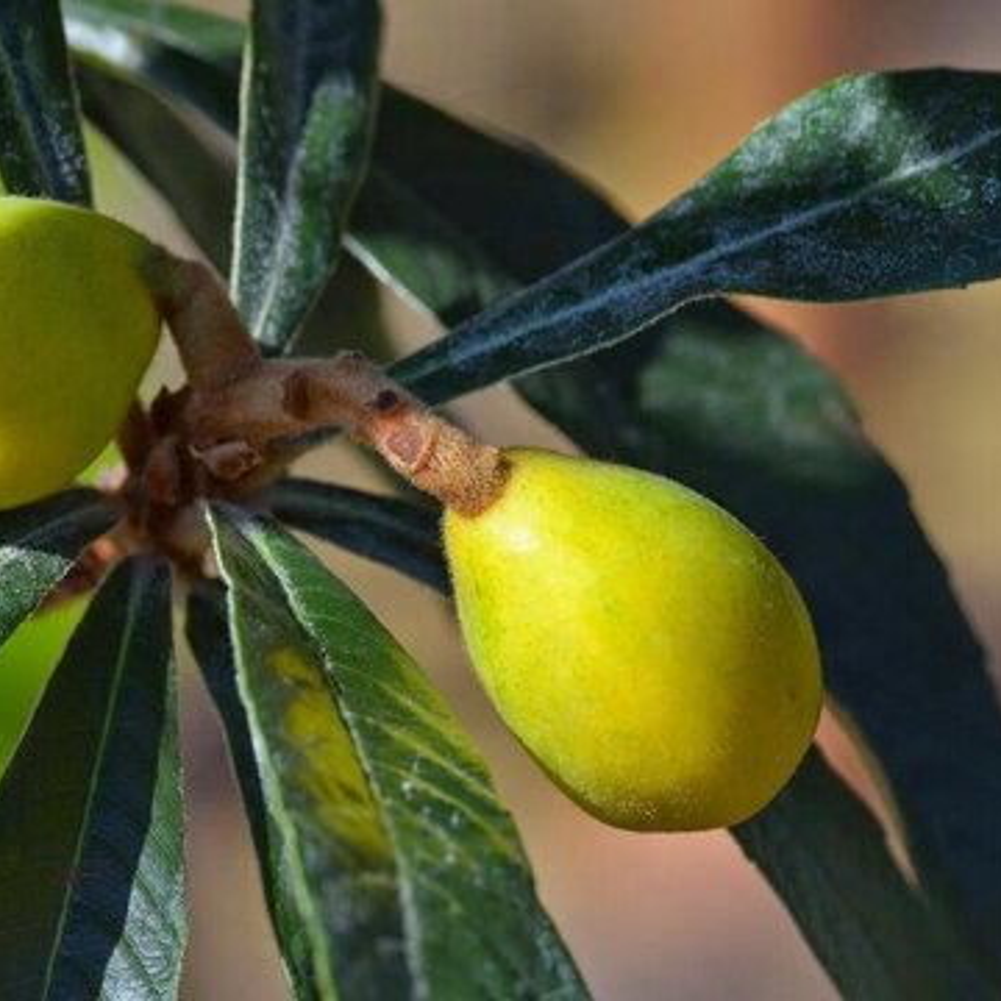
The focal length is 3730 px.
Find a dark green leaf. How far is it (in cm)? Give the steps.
Position in the image: (215, 207)
Edge pixels: (82, 73), (385, 357)
Apparent span = sqrt((385 - 82)**2 + (357 - 73)**2) = 415 px
Real span ~ 5.2 cm
Depth = focal length * real span / apparent span = 3730 * 5.2 / 415 = 46.7 cm
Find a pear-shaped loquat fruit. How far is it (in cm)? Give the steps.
Position in the image: (635, 640)
Edge pixels: (501, 493), (774, 793)
Apparent span = sqrt((774 - 501)**2 + (793 - 493)**2) = 406 px
Real span ~ 3.5 cm
Depth = focal length * real span / apparent span = 3730 * 3.5 / 406 = 32.2 cm
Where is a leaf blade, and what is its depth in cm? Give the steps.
Position in the image: (368, 526)
Edge pixels: (273, 490), (449, 571)
Apparent span = sqrt((449 - 273)**2 + (571 - 490)**2) = 194 px
Real span ~ 2.0 cm
Depth = focal length * real span / apparent span = 3730 * 2.0 / 194 = 38.5 cm
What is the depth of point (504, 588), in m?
0.322
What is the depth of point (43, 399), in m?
0.329
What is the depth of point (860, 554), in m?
0.437
